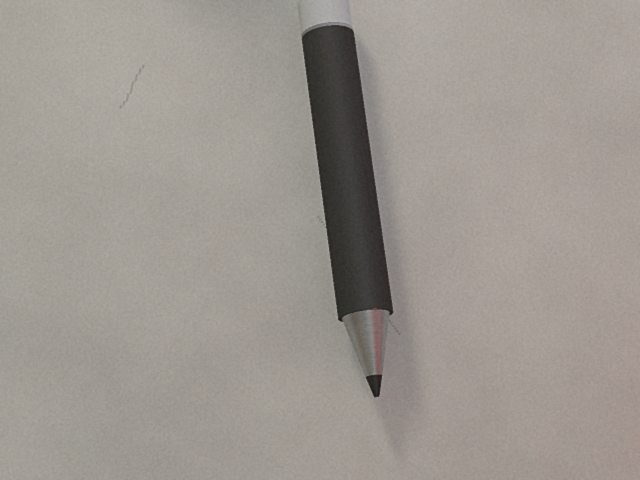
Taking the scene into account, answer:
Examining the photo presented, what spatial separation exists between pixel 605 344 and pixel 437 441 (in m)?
0.056

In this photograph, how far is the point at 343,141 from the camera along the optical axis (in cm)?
41.4

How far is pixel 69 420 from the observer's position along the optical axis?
1.315 feet

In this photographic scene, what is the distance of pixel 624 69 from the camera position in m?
0.444

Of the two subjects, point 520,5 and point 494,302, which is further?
point 520,5

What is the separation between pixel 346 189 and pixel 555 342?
7.3cm

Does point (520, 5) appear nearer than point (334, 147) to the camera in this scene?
No

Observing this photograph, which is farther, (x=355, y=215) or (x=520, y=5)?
(x=520, y=5)

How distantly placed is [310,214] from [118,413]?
0.077 meters

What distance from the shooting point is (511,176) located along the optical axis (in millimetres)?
432

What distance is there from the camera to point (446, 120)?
0.435 metres

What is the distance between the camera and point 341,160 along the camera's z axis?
413mm

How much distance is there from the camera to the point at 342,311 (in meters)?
0.404

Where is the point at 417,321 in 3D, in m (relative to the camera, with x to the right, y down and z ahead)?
(0.027, 0.023, 0.417)

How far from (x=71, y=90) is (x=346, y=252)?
0.307 feet

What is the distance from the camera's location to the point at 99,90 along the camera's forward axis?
1.405 ft

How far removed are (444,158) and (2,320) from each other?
13.3cm

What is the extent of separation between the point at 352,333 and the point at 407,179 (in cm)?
5.2

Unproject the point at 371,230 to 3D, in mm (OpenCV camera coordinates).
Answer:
(14, -3, 408)

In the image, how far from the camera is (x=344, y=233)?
407mm

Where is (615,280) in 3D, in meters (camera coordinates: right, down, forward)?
(0.084, 0.012, 0.425)
